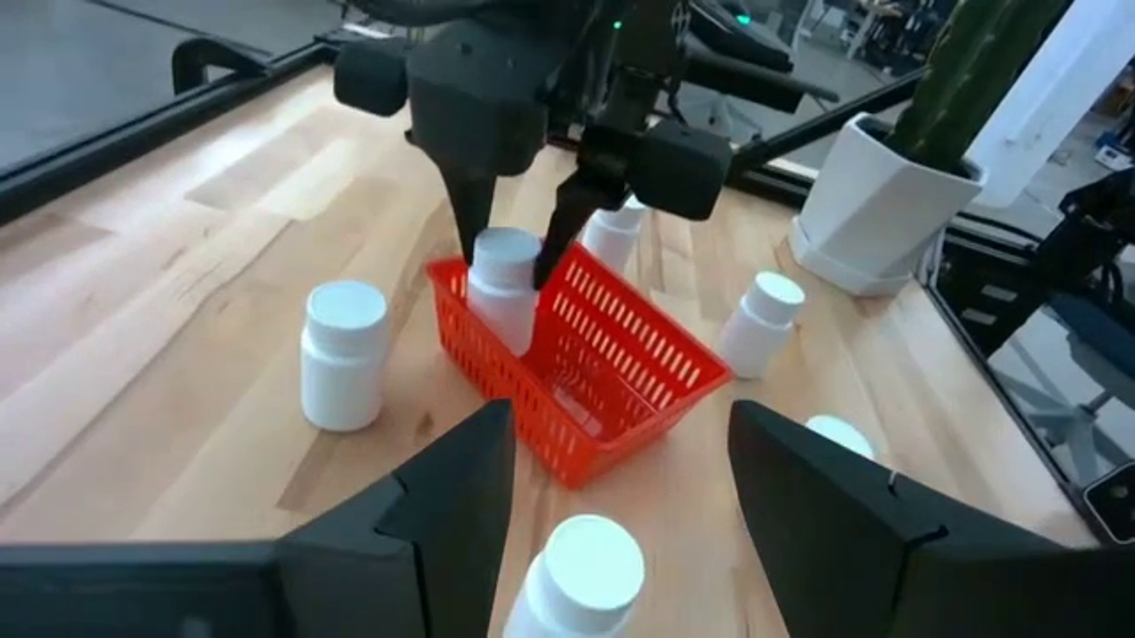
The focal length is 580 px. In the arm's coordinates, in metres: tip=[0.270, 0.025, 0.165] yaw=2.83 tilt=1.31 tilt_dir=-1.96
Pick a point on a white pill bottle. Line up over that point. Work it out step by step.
White pill bottle: at (500, 286)
Spot straight below the gripper: below the picture
Error right in the picture ≈ -0.025 m
Error up in the picture ≈ 0.181 m
Picture right, in the arm's axes = (cos(yaw), sin(yaw)) = (cos(2.83), sin(2.83)) = (-0.952, 0.307)
Picture up, in the arm's axes = (-sin(yaw), cos(yaw)) = (-0.307, -0.952)
Move = error right * picture right + error up * picture up = -0.025 * (-0.952, 0.307) + 0.181 * (-0.307, -0.952) = (-0.032, -0.180) m
Target = tip + move = (0.270, 0.025) + (-0.032, -0.180) = (0.238, -0.155) m
Length of the move = sqrt((-0.032)^2 + (-0.180)^2) = 0.183 m
Already lined up (within 0.02 m)? 0.183 >= 0.02, so no
